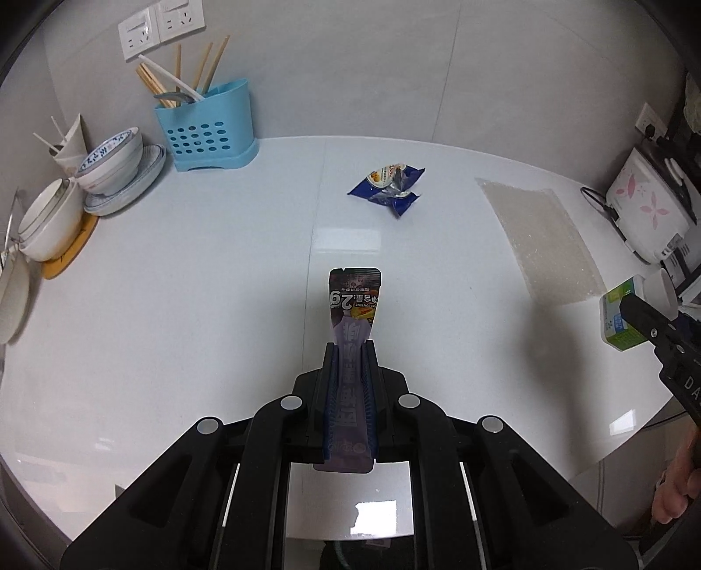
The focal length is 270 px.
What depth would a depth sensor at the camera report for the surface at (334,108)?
38.1 cm
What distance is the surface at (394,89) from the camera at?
34.8 cm
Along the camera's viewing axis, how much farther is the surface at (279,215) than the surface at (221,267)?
4.3 cm
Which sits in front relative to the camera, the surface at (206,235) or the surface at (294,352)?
the surface at (294,352)
